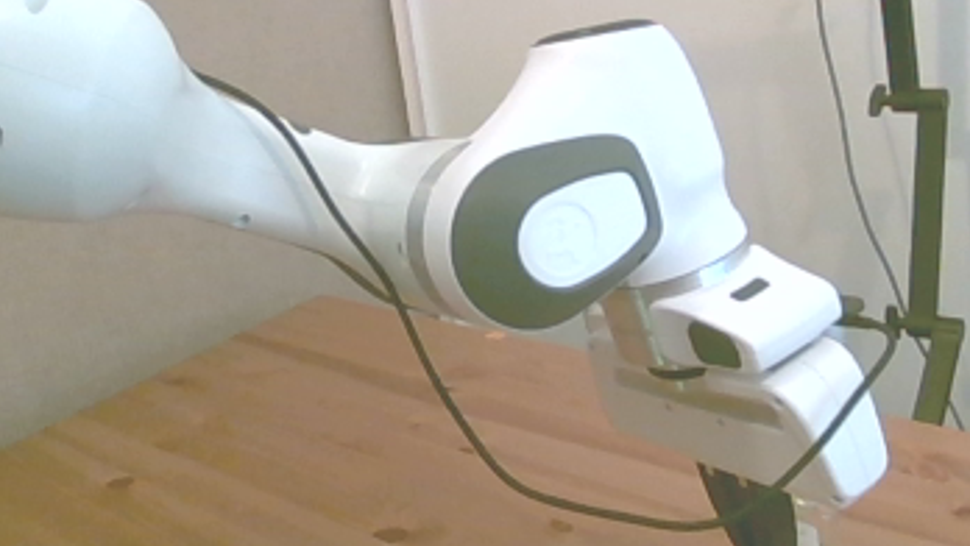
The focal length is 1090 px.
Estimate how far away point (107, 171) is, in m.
0.418
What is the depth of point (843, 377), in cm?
52.3
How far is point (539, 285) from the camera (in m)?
0.491
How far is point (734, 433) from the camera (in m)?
0.575
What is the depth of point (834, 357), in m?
0.527
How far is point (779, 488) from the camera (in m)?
0.601
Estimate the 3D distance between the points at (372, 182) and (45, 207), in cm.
19.8
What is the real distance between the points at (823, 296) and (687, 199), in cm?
8.1
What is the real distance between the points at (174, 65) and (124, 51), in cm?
3.6
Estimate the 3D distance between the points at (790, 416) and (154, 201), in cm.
31.5
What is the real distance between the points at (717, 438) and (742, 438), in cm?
2.2
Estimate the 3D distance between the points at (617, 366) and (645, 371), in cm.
2.8
